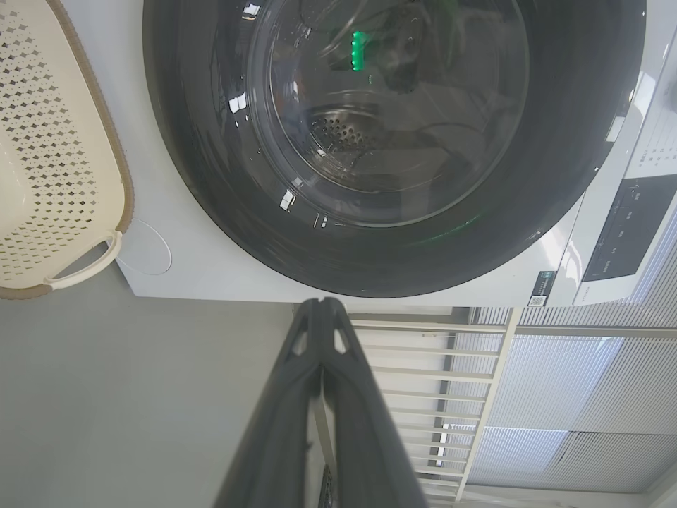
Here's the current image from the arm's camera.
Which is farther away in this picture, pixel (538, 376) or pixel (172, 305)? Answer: Pixel (538, 376) is the farther one.
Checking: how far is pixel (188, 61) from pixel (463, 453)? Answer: ~247.1 centimeters
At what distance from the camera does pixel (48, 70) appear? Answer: That's 36.2 centimeters.
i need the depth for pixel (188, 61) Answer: 33.7 centimeters.
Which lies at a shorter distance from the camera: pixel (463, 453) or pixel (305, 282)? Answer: The closer one is pixel (305, 282).
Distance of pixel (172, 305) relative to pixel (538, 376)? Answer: Just about 174.4 centimeters.
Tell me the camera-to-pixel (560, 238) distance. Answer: That's 44.2 centimeters.
